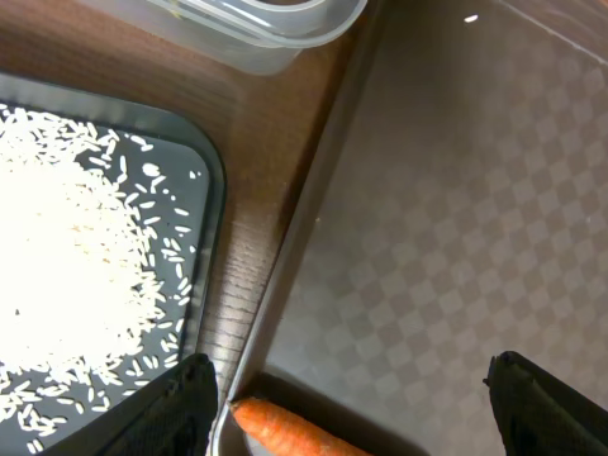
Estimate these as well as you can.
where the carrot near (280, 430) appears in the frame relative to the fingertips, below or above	below
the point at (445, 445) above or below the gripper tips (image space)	below
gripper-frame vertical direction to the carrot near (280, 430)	down
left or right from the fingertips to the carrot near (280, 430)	left
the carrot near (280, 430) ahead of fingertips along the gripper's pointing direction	5.6 cm
